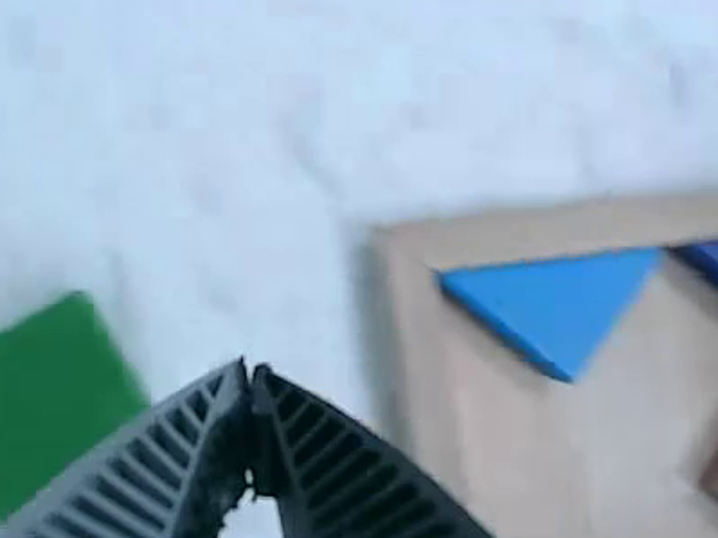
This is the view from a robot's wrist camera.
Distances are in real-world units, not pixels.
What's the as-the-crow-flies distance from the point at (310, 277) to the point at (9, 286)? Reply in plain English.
roughly 5.9 cm
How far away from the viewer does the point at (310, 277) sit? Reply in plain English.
16.5 cm.
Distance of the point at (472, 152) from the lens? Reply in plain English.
17.1 cm.
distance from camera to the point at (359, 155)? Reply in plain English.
Maybe 16.7 cm.
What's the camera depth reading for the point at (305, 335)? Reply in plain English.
It's 16.5 cm away.
